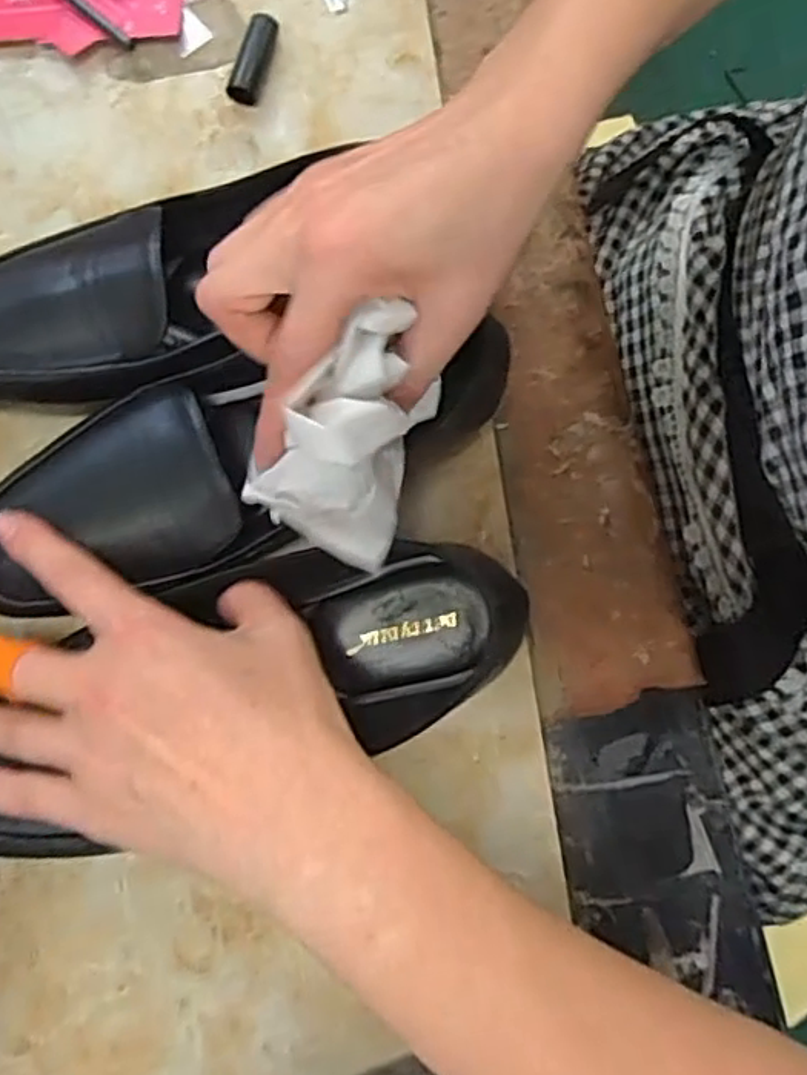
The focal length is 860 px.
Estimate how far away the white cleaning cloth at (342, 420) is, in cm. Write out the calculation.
Opposite edges: (412, 306), (288, 528)
Physical size ~ 9.0 cm
Size in the image = sqrt((412 - 288)**2 + (528 - 306)**2) = 254 px
Depth = focal length * physical size / size in the image = 860 * 9.0 / 254 = 30.5 cm
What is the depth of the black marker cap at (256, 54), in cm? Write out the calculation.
Opposite edges: (269, 14), (238, 106)
Physical size ~ 4.9 cm
Size in the image = sqrt((269 - 238)**2 + (106 - 14)**2) = 97 px
Depth = focal length * physical size / size in the image = 860 * 4.9 / 97 = 43.4 cm
